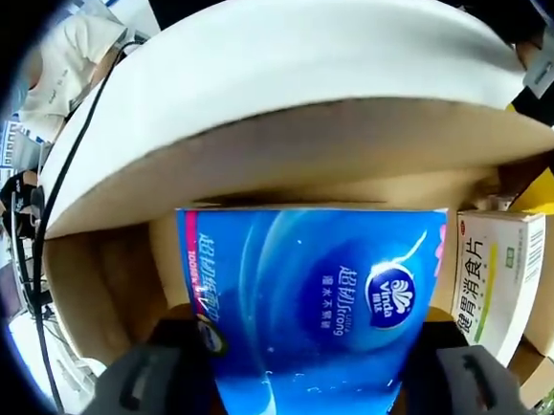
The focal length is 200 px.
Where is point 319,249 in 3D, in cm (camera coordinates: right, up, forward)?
(1.2, -1.2, 5.4)

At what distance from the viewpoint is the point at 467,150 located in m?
0.10

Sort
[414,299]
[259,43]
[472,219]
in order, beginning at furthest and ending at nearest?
1. [259,43]
2. [472,219]
3. [414,299]

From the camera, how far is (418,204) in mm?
102

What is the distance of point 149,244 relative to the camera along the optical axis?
131 millimetres

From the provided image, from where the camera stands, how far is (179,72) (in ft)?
0.42

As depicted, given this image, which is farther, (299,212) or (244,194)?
(244,194)

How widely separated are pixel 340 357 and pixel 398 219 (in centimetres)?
5.1

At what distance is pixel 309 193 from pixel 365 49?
0.387 feet

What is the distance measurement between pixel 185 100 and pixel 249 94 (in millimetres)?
52

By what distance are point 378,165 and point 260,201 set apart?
0.07 m

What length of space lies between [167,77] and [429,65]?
0.708ft

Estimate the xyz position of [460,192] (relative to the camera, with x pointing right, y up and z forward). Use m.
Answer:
(0.124, 0.012, 0.095)

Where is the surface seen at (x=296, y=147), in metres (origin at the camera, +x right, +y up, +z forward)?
(0.011, 0.035, 0.115)

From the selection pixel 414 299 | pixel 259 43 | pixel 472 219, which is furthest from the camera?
pixel 259 43

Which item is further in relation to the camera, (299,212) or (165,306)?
(165,306)

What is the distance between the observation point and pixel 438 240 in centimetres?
4.9

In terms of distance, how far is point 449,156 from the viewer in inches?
3.89

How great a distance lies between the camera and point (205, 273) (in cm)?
6.3

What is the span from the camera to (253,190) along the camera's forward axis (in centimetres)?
12.0

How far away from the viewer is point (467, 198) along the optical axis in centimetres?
9.3

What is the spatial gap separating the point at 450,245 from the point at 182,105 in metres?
0.22

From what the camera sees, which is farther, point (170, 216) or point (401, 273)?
point (170, 216)
